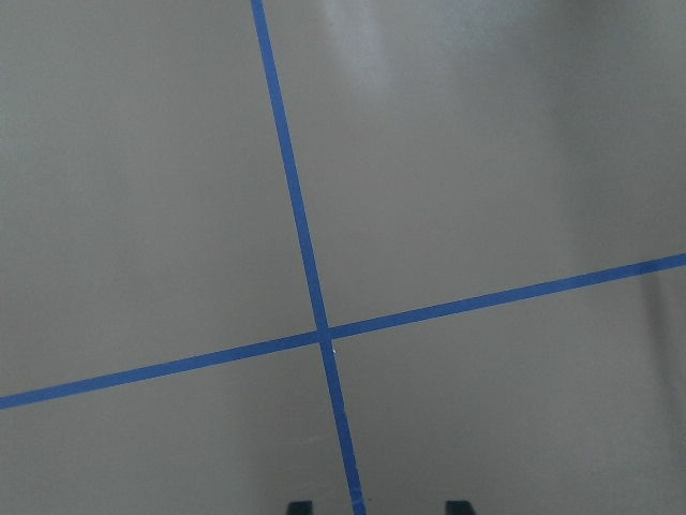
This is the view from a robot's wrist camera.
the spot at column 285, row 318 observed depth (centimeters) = 42.4
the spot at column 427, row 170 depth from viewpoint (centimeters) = 43.7
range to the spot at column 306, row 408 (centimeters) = 41.7
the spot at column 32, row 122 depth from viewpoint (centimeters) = 43.9
